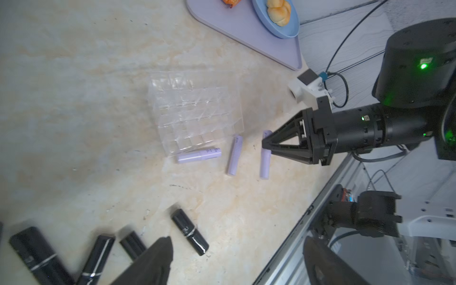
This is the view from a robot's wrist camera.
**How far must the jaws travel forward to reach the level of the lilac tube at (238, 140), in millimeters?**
About 239 mm.

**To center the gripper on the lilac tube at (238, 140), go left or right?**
Right.

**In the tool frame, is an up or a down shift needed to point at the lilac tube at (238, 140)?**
Down.

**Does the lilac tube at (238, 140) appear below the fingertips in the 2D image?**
No.

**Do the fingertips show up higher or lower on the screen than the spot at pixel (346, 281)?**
Higher.

